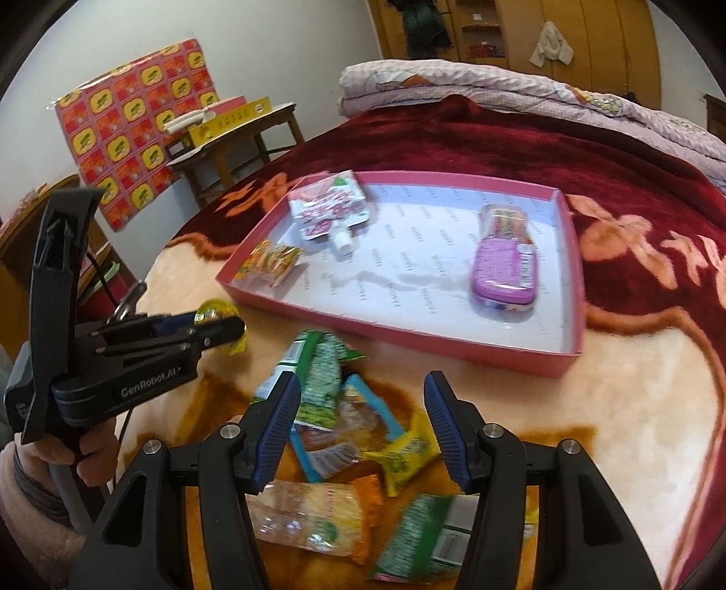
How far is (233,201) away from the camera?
0.421m

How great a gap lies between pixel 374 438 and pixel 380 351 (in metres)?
0.061

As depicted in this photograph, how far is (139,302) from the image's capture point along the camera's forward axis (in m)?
0.348

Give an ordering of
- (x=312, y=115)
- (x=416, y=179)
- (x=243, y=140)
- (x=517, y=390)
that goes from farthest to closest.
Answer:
(x=312, y=115) → (x=243, y=140) → (x=416, y=179) → (x=517, y=390)

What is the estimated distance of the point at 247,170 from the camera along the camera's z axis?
1.449m

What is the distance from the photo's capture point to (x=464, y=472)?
0.213ft

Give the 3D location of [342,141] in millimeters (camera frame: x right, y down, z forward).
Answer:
(-48, -370, 552)

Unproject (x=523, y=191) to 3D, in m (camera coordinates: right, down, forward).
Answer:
(0.150, -0.107, 0.215)

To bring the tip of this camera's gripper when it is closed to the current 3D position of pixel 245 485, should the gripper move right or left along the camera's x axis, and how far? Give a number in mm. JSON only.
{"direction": "left", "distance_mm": 34}

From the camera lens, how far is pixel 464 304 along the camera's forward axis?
186 mm

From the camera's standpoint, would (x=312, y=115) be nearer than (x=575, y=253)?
No

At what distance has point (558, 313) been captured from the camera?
0.161 meters

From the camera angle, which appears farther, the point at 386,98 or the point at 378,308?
the point at 386,98

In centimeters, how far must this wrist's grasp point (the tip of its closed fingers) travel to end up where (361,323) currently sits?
4.4

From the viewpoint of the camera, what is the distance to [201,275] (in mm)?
302

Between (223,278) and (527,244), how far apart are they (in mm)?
259

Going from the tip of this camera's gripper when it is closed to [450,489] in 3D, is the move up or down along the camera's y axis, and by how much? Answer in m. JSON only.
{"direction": "down", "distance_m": 0.061}

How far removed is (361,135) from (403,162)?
272mm

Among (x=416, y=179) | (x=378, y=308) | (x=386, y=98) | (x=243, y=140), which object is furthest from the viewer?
(x=243, y=140)

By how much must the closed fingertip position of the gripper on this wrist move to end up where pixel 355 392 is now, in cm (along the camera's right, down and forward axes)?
(-0.6, 1.2, 1.9)

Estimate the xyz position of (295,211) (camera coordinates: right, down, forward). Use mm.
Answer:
(-66, -90, 253)

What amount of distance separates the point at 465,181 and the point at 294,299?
194 millimetres

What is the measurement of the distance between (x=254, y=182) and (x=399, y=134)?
1.003 ft

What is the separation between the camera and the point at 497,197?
0.766 ft

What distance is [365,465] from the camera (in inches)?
5.46

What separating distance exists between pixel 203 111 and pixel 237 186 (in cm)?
104.0

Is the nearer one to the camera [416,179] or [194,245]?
[416,179]
